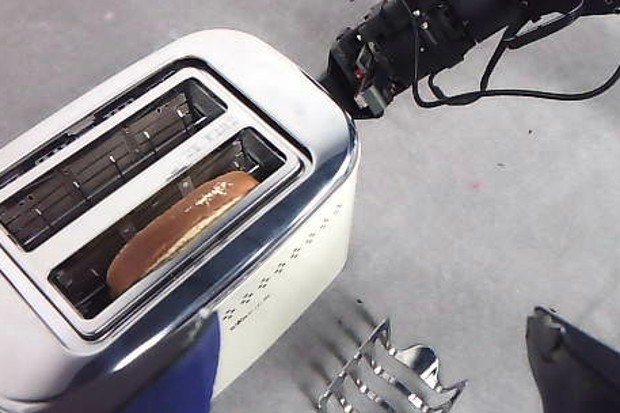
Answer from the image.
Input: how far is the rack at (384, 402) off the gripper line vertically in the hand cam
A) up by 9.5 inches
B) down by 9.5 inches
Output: B) down by 9.5 inches
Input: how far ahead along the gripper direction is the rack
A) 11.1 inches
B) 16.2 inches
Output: A) 11.1 inches
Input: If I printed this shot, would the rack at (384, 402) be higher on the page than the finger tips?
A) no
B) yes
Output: A) no
